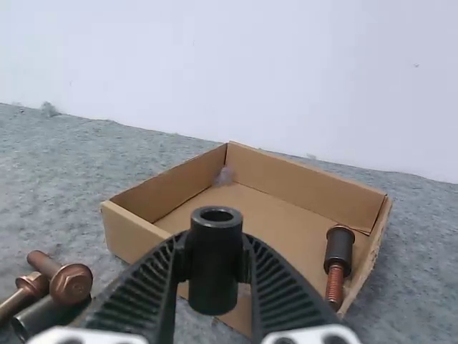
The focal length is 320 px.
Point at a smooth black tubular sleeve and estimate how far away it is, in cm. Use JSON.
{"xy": [215, 266], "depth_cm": 11.4}
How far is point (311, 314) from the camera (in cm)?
8.3
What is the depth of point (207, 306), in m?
0.118
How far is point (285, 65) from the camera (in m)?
0.391
